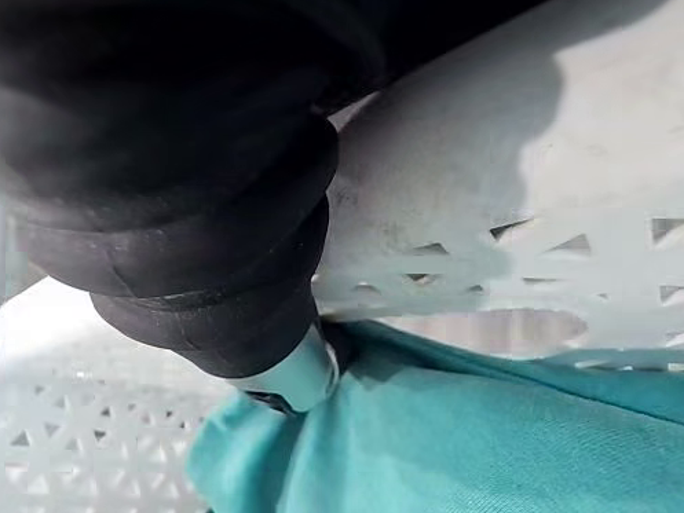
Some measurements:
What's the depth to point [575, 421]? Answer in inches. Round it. 3
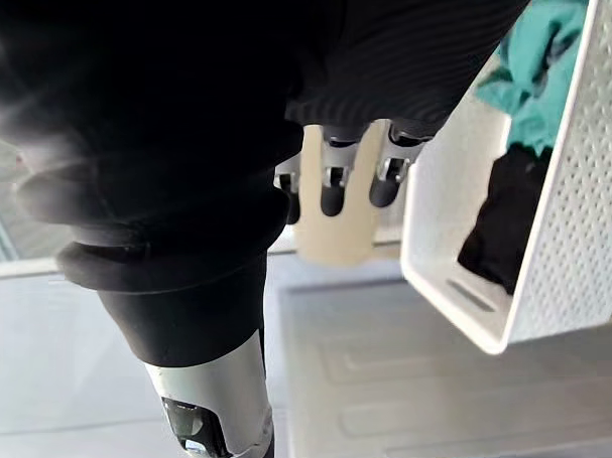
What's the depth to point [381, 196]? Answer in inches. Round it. 8
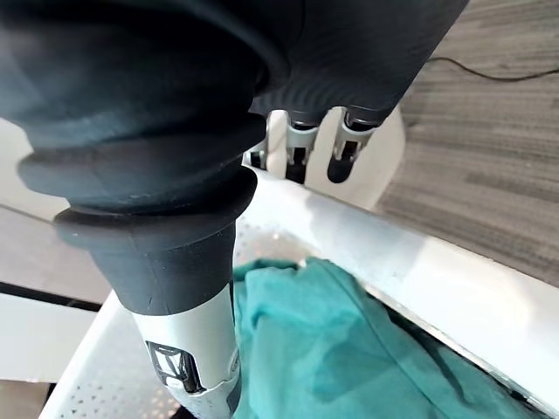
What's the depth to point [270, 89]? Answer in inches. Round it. 3
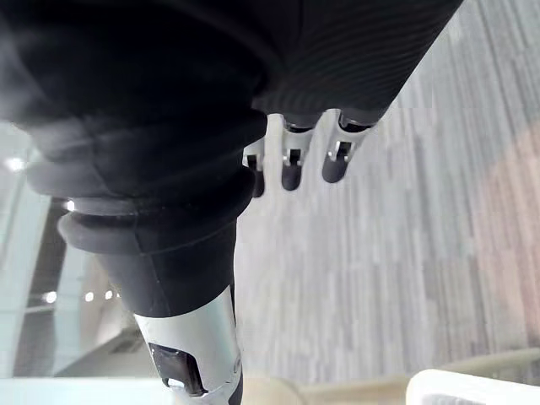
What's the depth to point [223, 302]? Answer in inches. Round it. 3
